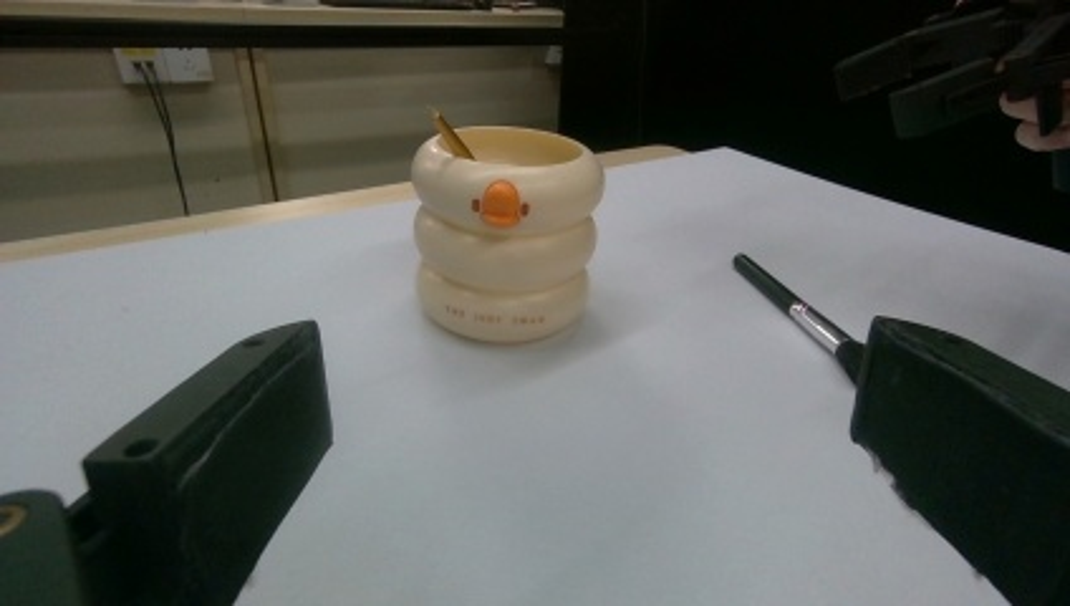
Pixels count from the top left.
1. Does the cup stretch wider than 7 inches? Answer yes or no.
No
2. Which is closer: the cup, the slim black pen @ x=844, y=347?
The cup
3. Distance of the slim black pen @ x=844, y=347 relative to the cup @ x=503, y=225? Round it.
8 inches
